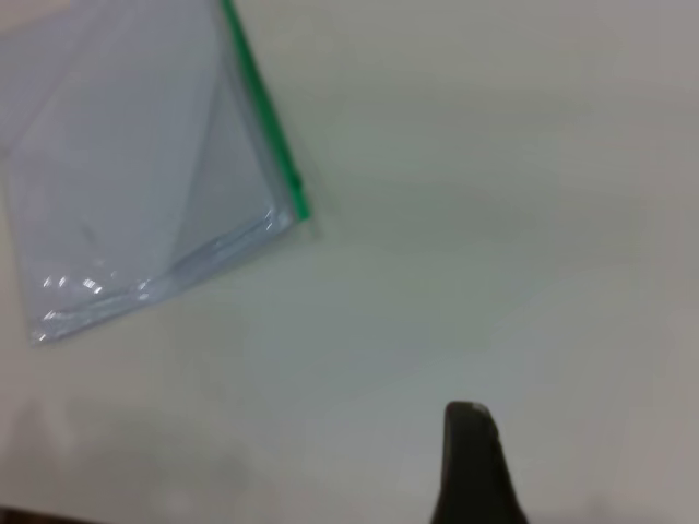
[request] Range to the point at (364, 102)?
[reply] 52.4 centimetres
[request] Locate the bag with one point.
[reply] (131, 165)
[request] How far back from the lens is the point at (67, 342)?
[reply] 49.9 centimetres
